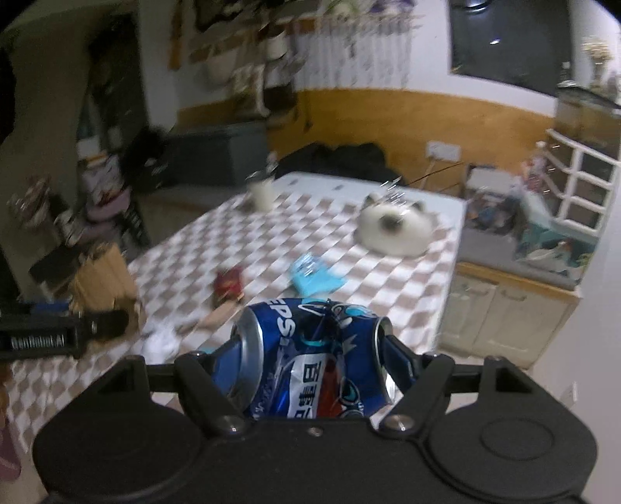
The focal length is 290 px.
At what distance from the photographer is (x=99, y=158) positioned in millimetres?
1776

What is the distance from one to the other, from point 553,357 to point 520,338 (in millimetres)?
187

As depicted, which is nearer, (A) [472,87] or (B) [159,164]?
(A) [472,87]

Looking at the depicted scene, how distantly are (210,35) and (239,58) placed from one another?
394mm

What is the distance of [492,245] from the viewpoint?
999 millimetres

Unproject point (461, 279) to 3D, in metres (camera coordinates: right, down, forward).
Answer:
(0.549, 0.039, 1.010)

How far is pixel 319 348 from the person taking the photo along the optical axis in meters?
0.121

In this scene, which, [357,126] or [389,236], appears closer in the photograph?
[389,236]

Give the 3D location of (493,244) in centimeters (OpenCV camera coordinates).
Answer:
(70.5, -10.1, 100.4)

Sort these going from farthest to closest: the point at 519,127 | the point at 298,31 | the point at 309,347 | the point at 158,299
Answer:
the point at 298,31
the point at 519,127
the point at 158,299
the point at 309,347

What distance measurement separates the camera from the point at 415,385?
72mm

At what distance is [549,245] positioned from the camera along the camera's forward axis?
796 millimetres

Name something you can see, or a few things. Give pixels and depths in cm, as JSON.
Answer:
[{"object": "crushed blue Pepsi can", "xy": [311, 357], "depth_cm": 11.8}, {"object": "light-blue wrapper", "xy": [314, 275], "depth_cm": 50.4}]

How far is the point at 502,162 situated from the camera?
1169mm

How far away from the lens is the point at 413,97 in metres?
1.229

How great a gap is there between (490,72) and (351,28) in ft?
2.448

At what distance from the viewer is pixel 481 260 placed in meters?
0.942

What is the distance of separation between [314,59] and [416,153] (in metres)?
0.797
